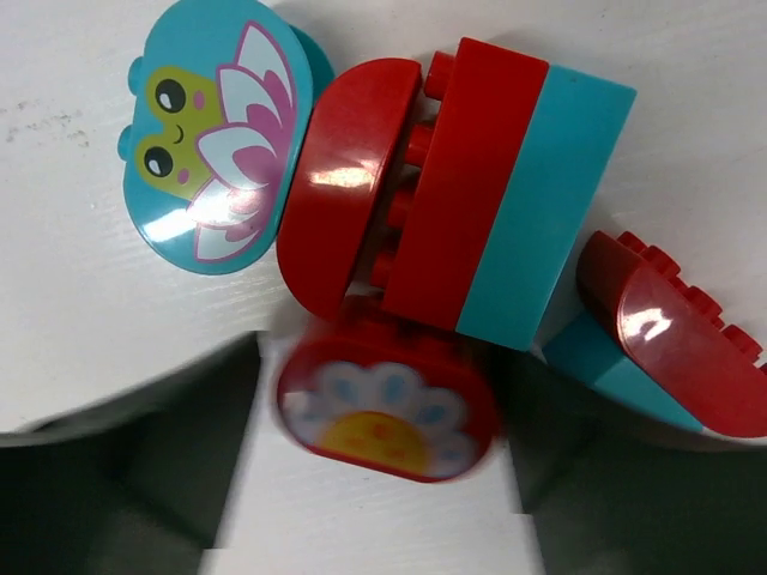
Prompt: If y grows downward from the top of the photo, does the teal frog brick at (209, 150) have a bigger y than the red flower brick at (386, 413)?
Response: no

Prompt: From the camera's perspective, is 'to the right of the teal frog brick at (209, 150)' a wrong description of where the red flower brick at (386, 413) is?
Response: no

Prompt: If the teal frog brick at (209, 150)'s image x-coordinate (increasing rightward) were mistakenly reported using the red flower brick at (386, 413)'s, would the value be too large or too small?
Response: too large

